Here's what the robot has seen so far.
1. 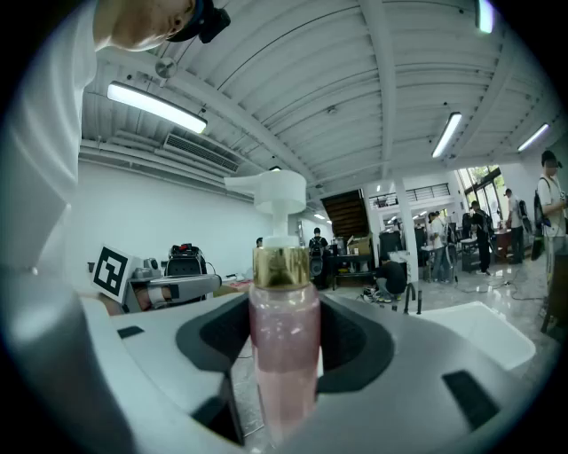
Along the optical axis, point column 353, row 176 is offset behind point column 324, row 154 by 0.91 meters.
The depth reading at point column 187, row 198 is 2.19 meters.
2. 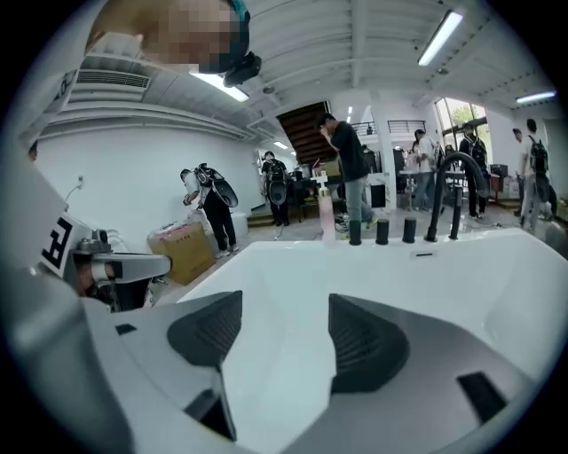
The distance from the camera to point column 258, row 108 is 2.62 meters.
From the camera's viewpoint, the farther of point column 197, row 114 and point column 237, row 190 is point column 237, row 190.
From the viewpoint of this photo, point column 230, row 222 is 2.06 meters away.
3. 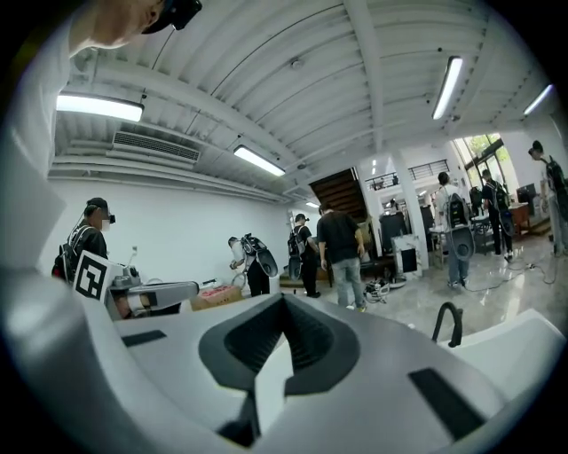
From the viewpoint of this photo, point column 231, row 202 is 3.13 meters away.
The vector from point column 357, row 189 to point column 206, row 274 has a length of 4.67 meters.
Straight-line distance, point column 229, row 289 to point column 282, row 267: 2.57 meters.
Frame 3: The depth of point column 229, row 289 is 1.79 meters.
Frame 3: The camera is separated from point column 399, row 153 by 2.25 meters.
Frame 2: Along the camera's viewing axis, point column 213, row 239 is 2.07 meters out.
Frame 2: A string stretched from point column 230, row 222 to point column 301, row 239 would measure 1.18 meters.
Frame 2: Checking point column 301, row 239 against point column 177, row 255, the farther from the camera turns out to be point column 301, row 239.
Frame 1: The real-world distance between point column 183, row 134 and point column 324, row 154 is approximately 2.53 meters.
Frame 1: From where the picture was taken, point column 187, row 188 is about 2.20 meters away.
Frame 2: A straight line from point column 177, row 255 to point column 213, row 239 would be 0.79 meters long.
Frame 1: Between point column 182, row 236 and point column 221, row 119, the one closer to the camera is point column 221, row 119.
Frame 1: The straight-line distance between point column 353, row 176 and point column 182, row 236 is 4.31 meters.
